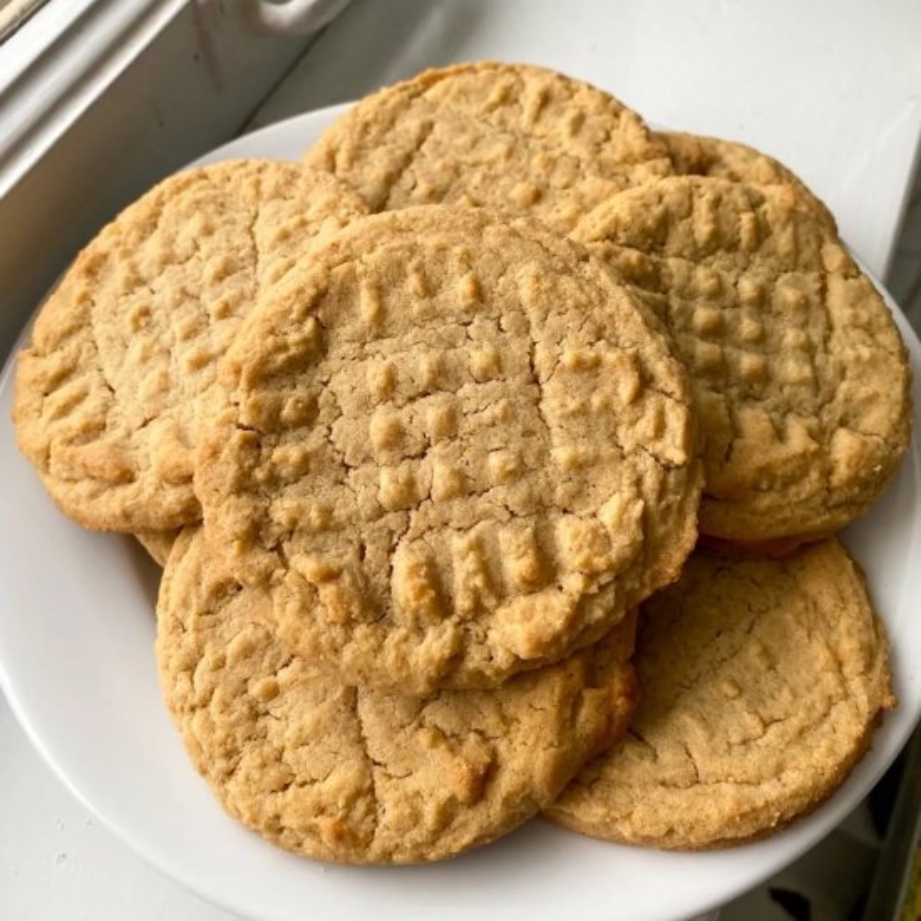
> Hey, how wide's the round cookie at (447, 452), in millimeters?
approximately 83 millimeters
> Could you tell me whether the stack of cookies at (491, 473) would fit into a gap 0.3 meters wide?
yes
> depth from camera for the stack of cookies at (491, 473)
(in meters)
approximately 0.28 meters
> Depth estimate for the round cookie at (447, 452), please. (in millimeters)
approximately 284 millimeters
